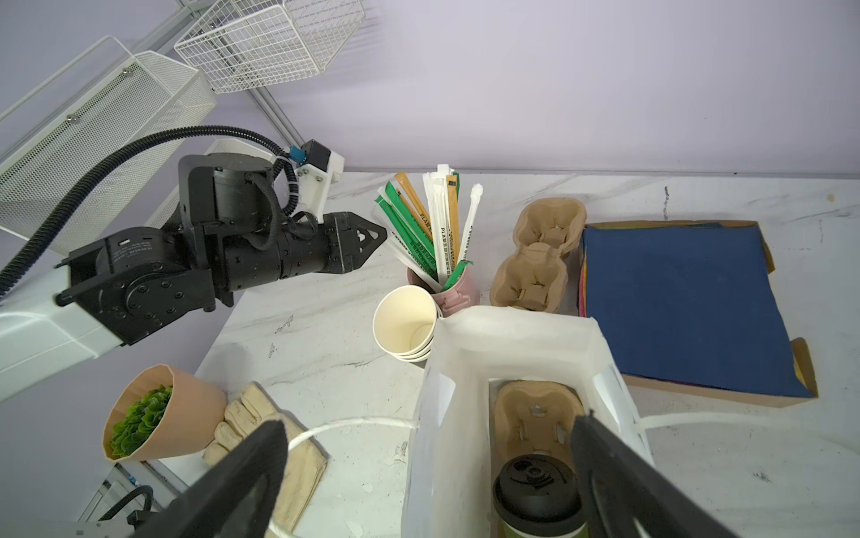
With 30 cm more along my pointing direction, would I still be short of the white paper gift bag at column 512, row 321? Answer yes or no.
No
Looking at the image, how far left or right of the fingertips is the white paper gift bag at column 512, row 321?
Right: 6.4 cm
The brown moulded-pulp two-cup carrier at column 535, row 414 on the left side of the tool? Answer yes or no.
No
How far in front of the tool tip does the brown moulded-pulp two-cup carrier at column 535, row 414 sit along the tool axis, ignoring sideways offset?
21.5 cm
